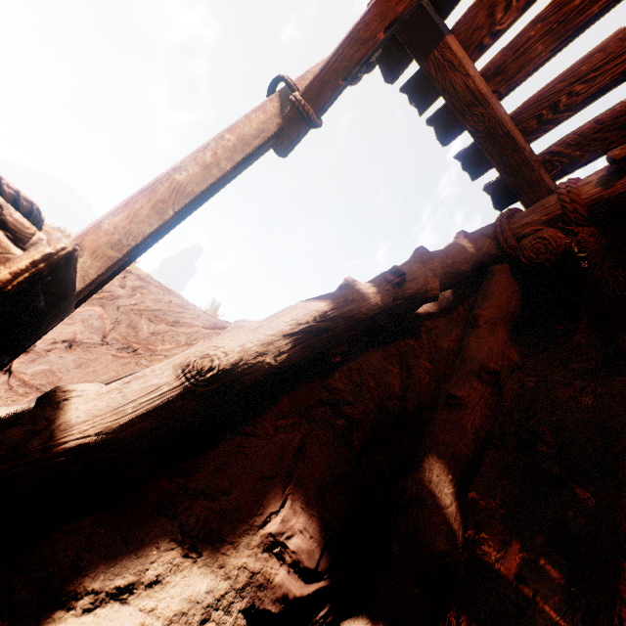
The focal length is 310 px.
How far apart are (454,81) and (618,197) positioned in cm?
162

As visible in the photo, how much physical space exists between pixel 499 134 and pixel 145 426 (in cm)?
353

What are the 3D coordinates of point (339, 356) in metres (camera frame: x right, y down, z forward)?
(0.18, 0.29, 2.07)

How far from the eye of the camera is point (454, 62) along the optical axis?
2650 mm

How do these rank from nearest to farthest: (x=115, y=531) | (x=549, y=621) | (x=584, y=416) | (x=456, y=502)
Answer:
(x=115, y=531) < (x=456, y=502) < (x=549, y=621) < (x=584, y=416)

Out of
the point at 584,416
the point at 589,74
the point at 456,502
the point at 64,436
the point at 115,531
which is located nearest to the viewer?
the point at 64,436

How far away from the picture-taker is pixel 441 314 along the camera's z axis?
127 inches

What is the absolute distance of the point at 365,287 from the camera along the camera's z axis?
2.18 m

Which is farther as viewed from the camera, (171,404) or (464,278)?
(464,278)

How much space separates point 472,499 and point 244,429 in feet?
7.47

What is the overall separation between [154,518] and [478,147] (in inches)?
152

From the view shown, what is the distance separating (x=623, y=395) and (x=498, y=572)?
2189 mm

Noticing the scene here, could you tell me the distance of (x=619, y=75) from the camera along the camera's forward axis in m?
2.31

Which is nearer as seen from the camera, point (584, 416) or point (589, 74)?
point (589, 74)

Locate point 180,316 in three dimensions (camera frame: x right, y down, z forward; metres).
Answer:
(-1.78, 0.05, 4.21)

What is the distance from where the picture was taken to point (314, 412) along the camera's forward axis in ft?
6.48

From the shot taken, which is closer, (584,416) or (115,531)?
(115,531)

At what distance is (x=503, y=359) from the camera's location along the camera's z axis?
97.5 inches

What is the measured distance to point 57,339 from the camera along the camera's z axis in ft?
9.21

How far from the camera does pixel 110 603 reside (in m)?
1.17

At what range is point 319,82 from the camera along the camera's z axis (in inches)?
86.6

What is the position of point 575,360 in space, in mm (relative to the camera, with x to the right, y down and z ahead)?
(2773, 501, 3305)

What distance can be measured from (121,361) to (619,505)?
15.4 ft
